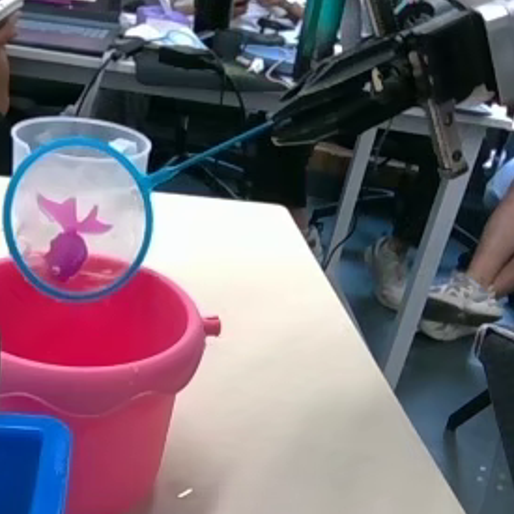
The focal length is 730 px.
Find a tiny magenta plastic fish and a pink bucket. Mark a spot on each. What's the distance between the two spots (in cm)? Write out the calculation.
Tiny magenta plastic fish: at (66, 251), depth ≈ 31.1 cm
Pink bucket: at (133, 333), depth ≈ 33.3 cm
Difference in the image plane ≈ 4.4 cm
Depth difference = 33.3 - 31.1 = 2.2 cm
Total distance = sqrt(difference in the image plane^2 + depth difference^2) = sqrt(4.4^2 + 2.2^2) = 4.9 cm
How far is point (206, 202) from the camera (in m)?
0.657
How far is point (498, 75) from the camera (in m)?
0.328
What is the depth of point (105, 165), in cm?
29.7
